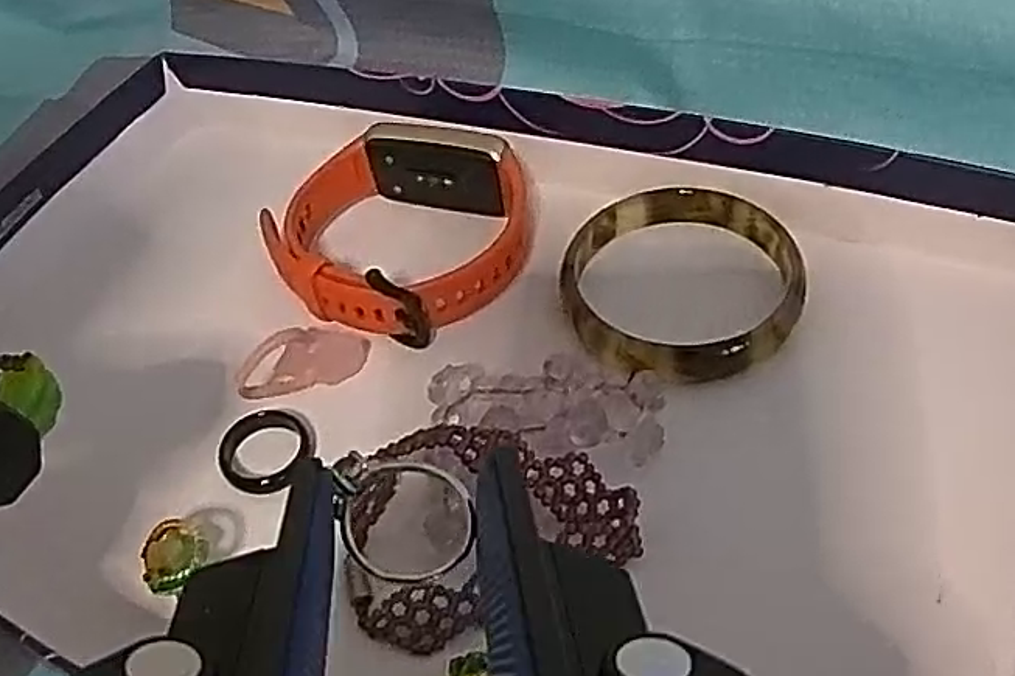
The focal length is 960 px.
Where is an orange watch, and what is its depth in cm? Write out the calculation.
Location: (397, 162)
Opposite edges: (308, 308), (511, 152)
Apparent size = sqrt((511 - 308)^2 + (308 - 152)^2) = 256 px
True size: about 6.8 cm
Distance = focal length * true size / apparent size = 960 * 6.8 / 256 = 25.5 cm
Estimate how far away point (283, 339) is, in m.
0.245
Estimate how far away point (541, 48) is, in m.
0.330
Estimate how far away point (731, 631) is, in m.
0.166
